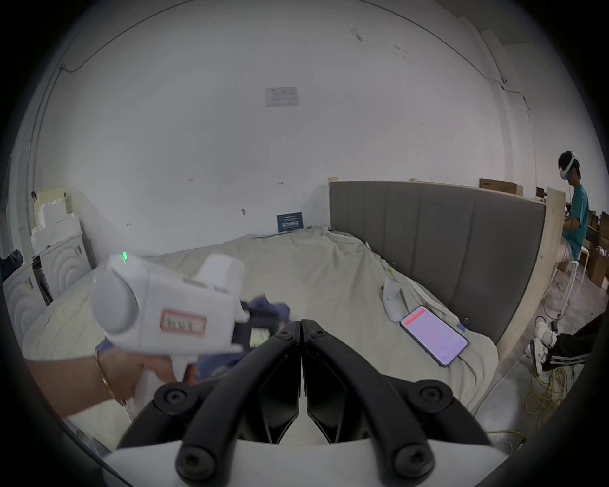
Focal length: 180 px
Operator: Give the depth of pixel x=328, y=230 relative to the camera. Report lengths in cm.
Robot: ~100.2 cm.
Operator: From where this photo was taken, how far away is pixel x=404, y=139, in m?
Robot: ~1.242 m.
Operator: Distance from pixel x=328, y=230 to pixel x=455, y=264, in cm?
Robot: ~73.0 cm.
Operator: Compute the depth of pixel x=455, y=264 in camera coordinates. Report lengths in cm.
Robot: ~31.4 cm.
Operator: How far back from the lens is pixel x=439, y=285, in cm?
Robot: ~36.3 cm.
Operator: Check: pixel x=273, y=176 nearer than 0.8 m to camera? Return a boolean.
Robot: False
